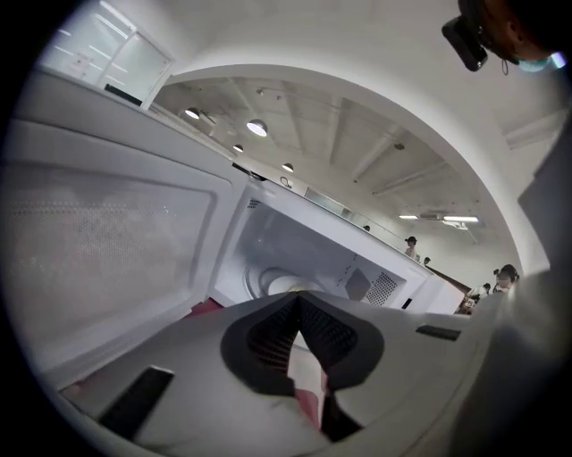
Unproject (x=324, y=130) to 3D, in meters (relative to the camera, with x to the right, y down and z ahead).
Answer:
(0.826, -2.465, 3.012)

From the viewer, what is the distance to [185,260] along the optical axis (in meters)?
0.147

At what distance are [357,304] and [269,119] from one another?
466.2 centimetres

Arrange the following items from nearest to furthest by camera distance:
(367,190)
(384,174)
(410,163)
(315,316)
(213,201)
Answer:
(315,316) → (213,201) → (410,163) → (384,174) → (367,190)

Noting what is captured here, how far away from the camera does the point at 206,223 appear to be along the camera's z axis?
15.1 centimetres

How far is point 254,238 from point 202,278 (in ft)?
0.739

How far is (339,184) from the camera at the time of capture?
452.8 cm

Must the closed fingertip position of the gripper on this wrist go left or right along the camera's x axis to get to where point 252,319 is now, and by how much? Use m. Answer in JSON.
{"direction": "left", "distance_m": 0.030}

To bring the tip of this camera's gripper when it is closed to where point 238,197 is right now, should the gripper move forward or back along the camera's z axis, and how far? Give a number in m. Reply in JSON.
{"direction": "forward", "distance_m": 0.067}

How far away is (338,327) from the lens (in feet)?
0.200

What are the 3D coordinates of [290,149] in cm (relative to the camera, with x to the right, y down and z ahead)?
(-7.5, -284.8, 462.1)

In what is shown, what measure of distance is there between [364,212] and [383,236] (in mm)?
1107

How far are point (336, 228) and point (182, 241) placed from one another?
199mm

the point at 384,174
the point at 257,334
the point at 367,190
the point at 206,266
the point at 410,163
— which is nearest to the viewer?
the point at 257,334

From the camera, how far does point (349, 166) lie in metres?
3.935

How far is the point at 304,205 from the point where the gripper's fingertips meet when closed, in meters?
0.112

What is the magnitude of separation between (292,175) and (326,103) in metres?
2.828

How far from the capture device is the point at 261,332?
0.204 feet

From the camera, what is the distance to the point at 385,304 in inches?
7.71

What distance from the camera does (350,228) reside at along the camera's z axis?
0.594ft

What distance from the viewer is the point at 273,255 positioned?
46.7cm

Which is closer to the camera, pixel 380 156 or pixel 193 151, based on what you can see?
pixel 193 151

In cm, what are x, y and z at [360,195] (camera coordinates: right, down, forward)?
(241.9, -106.4, 445.9)

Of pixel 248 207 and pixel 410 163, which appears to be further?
pixel 410 163

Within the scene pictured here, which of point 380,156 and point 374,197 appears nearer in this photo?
point 380,156

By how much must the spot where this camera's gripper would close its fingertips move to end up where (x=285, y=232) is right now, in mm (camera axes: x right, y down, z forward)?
(-33, -29, 356)

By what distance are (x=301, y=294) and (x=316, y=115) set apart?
146.12 inches
